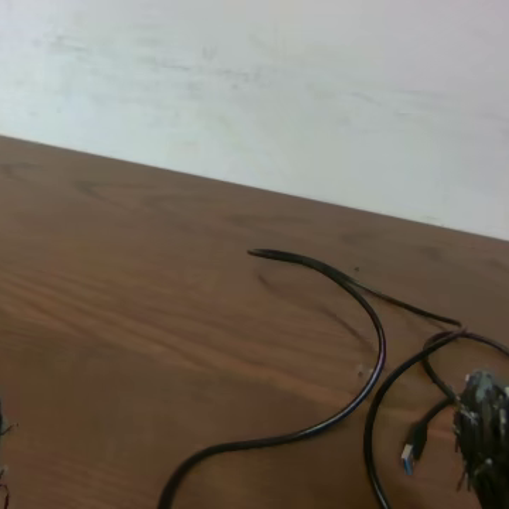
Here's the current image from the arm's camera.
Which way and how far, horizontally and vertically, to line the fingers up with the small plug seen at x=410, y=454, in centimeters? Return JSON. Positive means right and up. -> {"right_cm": 11.9, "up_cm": -16.2}
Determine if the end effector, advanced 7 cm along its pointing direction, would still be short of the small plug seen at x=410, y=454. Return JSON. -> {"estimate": true}
